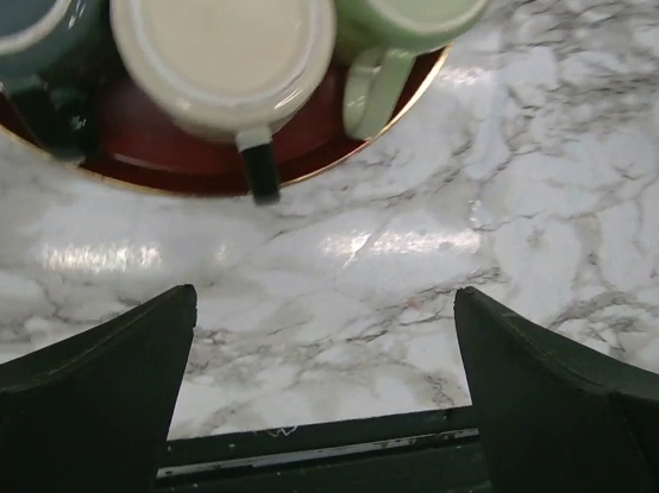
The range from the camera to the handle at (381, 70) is 8.4in.
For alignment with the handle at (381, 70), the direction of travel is right.
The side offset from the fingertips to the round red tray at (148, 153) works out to 4.1in to the left.
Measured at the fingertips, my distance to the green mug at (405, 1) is 5.0in.
